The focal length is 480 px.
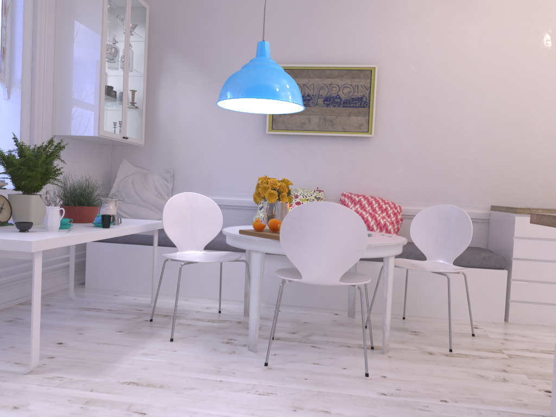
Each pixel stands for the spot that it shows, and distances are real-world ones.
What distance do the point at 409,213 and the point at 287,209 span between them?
161cm

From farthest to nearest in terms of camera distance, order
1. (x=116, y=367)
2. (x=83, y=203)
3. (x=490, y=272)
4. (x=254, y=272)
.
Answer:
(x=490, y=272)
(x=83, y=203)
(x=254, y=272)
(x=116, y=367)

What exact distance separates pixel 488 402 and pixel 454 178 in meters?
2.46

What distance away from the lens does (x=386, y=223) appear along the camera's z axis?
3.87m

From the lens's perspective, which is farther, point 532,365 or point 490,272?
point 490,272

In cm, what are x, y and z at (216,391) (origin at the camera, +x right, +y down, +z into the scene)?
(-27, 80, 209)

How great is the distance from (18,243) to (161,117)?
9.01 ft

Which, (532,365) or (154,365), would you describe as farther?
(532,365)

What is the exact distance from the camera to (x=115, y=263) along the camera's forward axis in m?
3.94

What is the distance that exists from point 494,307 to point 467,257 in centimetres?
41

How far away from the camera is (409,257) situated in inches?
140

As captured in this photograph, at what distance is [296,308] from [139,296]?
4.08 ft

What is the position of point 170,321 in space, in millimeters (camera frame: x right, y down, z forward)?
(-703, 734, 3139)

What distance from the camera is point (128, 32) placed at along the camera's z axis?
13.4ft

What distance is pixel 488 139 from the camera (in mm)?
4167

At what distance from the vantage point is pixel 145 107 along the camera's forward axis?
177 inches

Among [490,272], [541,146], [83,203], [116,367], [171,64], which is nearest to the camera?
[116,367]

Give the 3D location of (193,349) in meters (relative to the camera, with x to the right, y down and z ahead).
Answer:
(-0.46, 0.77, 2.62)

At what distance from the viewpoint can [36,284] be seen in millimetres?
2166

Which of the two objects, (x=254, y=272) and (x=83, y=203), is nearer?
(x=254, y=272)

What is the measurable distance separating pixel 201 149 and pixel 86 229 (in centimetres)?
208

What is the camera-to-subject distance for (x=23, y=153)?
9.01 feet

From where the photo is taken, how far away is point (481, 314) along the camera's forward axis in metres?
3.51
